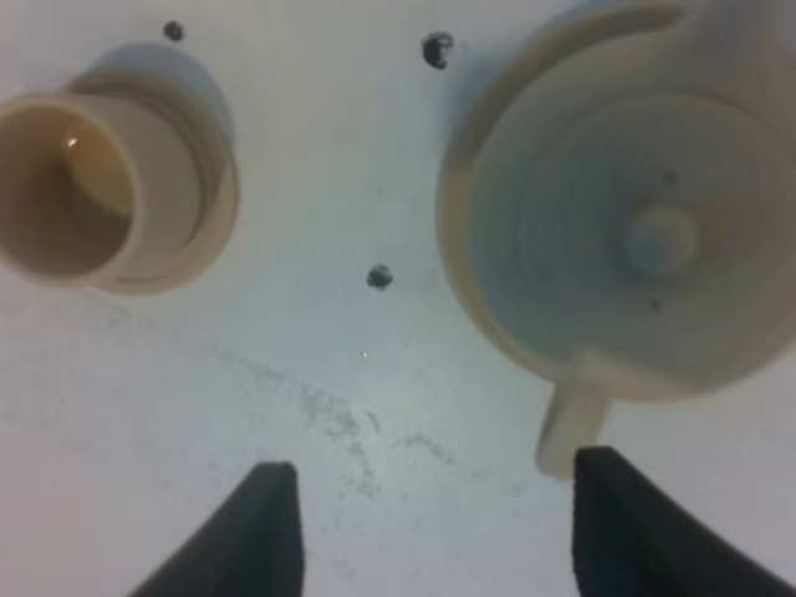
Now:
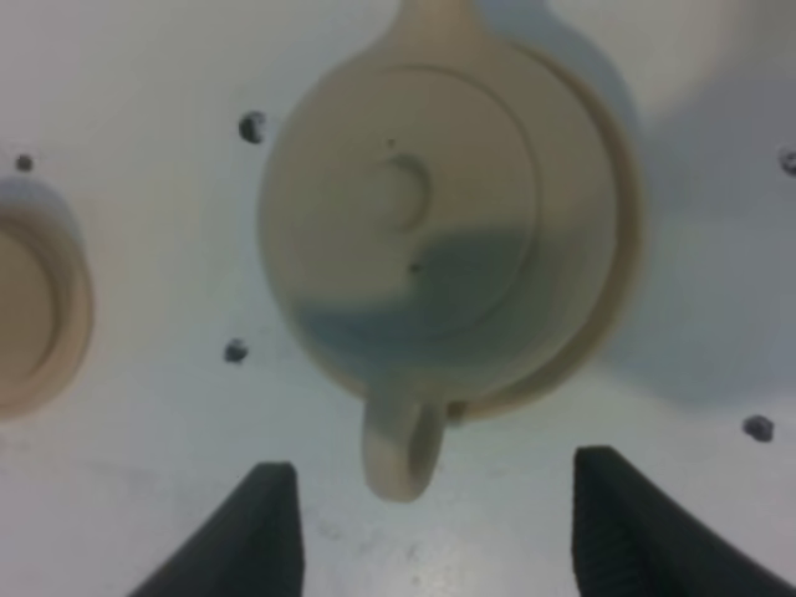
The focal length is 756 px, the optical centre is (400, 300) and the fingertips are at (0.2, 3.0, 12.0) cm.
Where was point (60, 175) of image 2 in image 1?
[212, 53]
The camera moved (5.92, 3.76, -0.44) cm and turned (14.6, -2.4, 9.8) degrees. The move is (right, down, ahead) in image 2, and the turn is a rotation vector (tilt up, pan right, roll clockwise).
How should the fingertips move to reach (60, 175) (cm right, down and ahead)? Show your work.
Match in image 1: (212, 53)
Lens distortion: small
With the camera's turn undone = (212, 53) rotated by (-14.6, 2.4, -9.8) degrees = (231, 285)
Parallax in x = 231 - 60 = 171 px
Pixels from centre = 231 - 400 = -169 px
Depth = (focal length * move right - pixels from centre * move ahead) / parallax = (756 * 5.92 - (-169) * (-0.44)) / 171 = (4475.52 - 74.36) / 171 = 4401.16 / 171 = 25.7 cm
Right of the camera = (x - centre x) * depth / focal length = (60 - 400) * 25.7 / 756 = -11.6 cm
Down from the camera = (y - centre y) * depth / focal length = (175 - 300) * 25.7 / 756 = -4.2 cm
From the fingertips = (right, down, depth) - fingertips = (-11.6, -4.2, 25.7) - (0.2, 3.0, 12.0) = (-11.8, -7.2, 13.7) cm
Is that point where the fingertips would close? no
